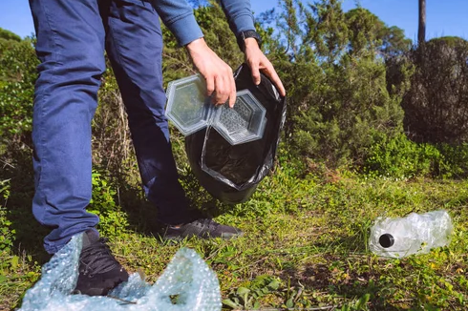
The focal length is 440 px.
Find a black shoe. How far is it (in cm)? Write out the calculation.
Position in the image: (202, 230)
Opposite edges: (165, 231), (242, 231)
Size in pixels = 242 - 165 = 77 px
Actual size ≈ 24.6 cm
Distance = focal length * actual size / size in pixels = 440 * 24.6 / 77 = 140.6 cm
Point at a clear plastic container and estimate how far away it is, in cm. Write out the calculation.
Position in the image: (207, 114)
Opposite edges: (167, 97), (264, 127)
Size in pixels = sqrt((264 - 167)^2 + (127 - 97)^2) = 102 px
Actual size ≈ 30.6 cm
Distance = focal length * actual size / size in pixels = 440 * 30.6 / 102 = 132.0 cm
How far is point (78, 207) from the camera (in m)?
1.072
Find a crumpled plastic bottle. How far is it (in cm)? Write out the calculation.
Position in the image: (410, 234)
Opposite edges: (369, 242), (453, 226)
Size in pixels = sqrt((453 - 369)^2 + (242 - 226)^2) = 86 px
Actual size ≈ 26.4 cm
Distance = focal length * actual size / size in pixels = 440 * 26.4 / 86 = 135.1 cm
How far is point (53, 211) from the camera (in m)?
1.042
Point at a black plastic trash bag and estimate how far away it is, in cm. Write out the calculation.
Position in the image: (241, 158)
Opposite edges: (212, 195), (272, 84)
Size in pixels = sqrt((272 - 212)^2 + (195 - 84)^2) = 126 px
Actual size ≈ 42.6 cm
Distance = focal length * actual size / size in pixels = 440 * 42.6 / 126 = 148.8 cm
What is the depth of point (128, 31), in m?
1.315
